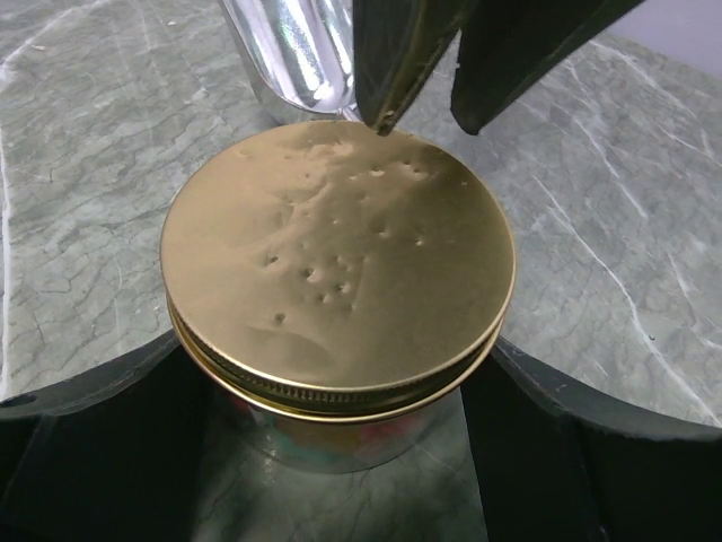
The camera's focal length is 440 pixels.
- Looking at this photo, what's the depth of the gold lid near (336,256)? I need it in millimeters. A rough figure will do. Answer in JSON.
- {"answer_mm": 98}
